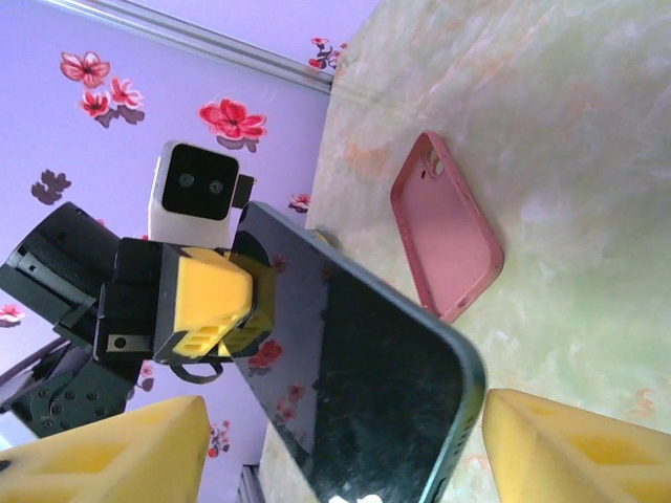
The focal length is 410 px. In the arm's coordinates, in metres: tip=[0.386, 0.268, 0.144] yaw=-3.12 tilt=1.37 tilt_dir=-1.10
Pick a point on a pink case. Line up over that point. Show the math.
Pink case: pixel (446, 224)
Where the gripper would land: (395, 417)
Gap right in the picture ≈ -0.086 m (measured parallel to the ground, though from here the point appears right of the landing spot)
Gap up in the picture ≈ 0.166 m
Picture right, in the arm's axes = (cos(yaw), sin(yaw)) = (cos(-3.12), sin(-3.12)) = (-1.000, -0.022)
Picture up, in the arm's axes = (-sin(yaw), cos(yaw)) = (0.022, -1.000)
Move = gap right * picture right + gap up * picture up = -0.086 * (-1.000, -0.022) + 0.166 * (0.022, -1.000) = (0.090, -0.164) m
Target = tip + move = (0.386, 0.268) + (0.090, -0.164) = (0.476, 0.104) m
Length of the move = sqrt(0.090^2 + (-0.164)^2) = 0.187 m
Lined up to begin with (within 0.02 m)? 0.187 >= 0.02, so no
